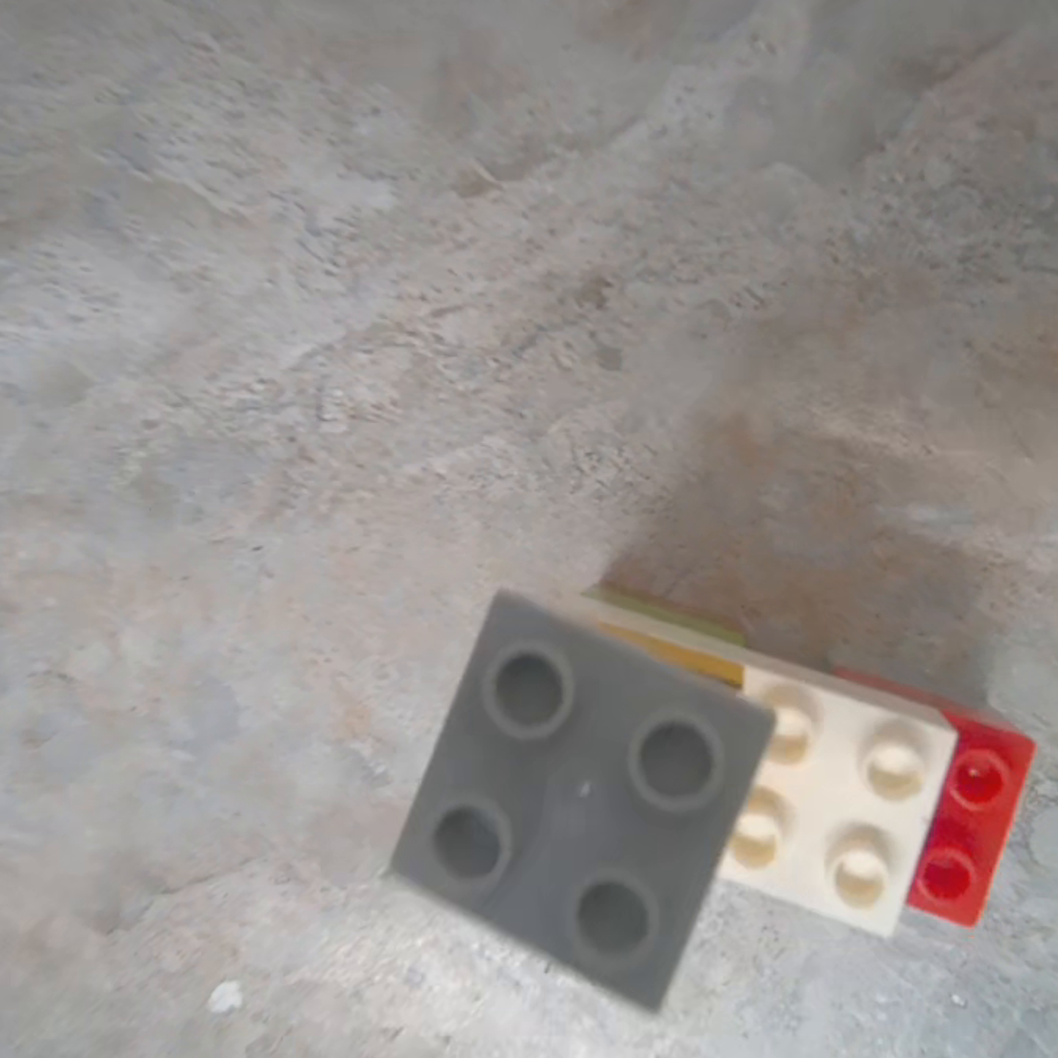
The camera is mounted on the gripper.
the grey lego brick at (590, 766) camera range: 109 millimetres
the grey lego brick at (590, 766) grasp width: 31 millimetres
